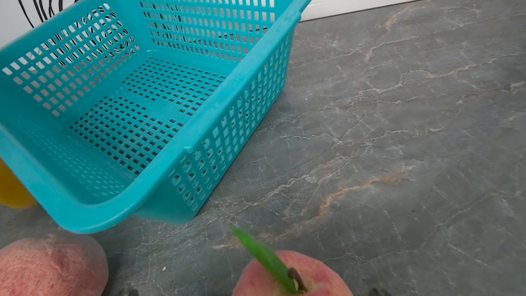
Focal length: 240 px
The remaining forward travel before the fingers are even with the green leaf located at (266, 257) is 1.8 centimetres.
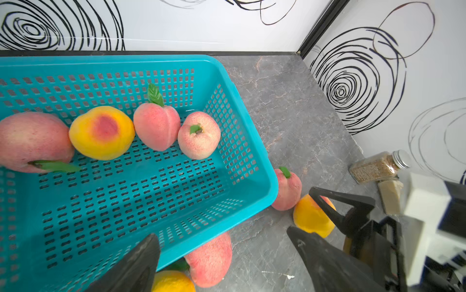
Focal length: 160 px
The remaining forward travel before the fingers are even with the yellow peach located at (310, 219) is 14.9 centimetres.
